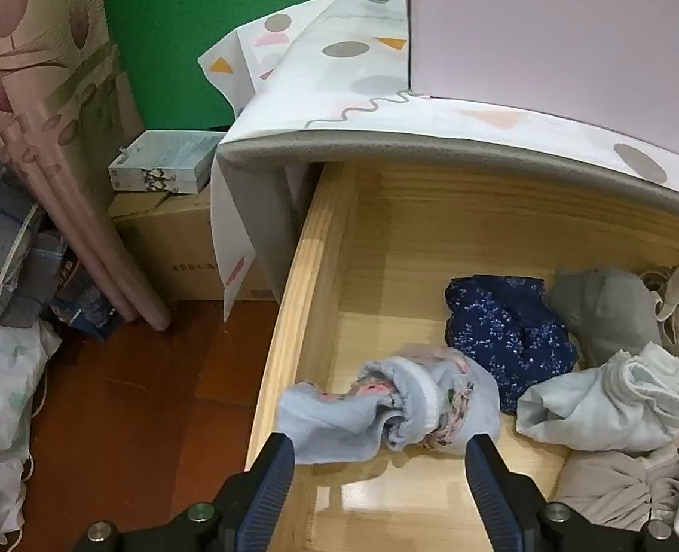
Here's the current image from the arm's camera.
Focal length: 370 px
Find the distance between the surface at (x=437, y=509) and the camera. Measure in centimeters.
17.0
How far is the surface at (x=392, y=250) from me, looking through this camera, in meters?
0.282
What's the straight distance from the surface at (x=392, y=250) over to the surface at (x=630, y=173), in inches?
7.2
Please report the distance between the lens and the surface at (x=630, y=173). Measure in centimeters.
12.4
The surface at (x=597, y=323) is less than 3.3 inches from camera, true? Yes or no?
no
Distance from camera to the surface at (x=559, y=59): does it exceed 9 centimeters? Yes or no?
yes
